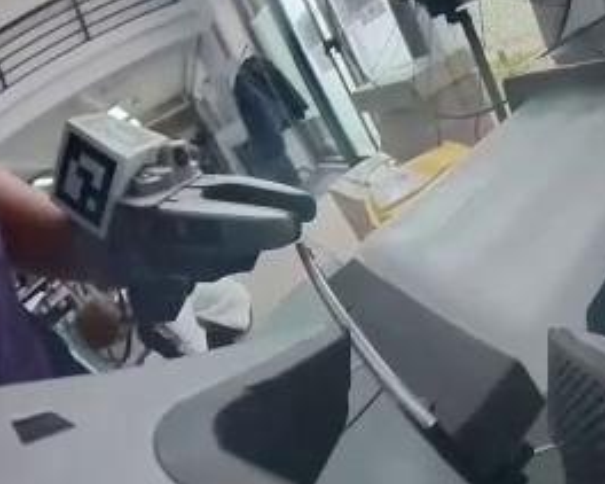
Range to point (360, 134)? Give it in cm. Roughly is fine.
The depth is 327cm.
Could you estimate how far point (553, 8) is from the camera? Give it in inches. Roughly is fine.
About 26in from the camera.
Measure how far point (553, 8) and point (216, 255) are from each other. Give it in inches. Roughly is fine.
~43in
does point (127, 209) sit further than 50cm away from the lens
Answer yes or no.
no
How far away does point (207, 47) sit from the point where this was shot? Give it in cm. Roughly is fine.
It's about 491cm away.
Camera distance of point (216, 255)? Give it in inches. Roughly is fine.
11in.
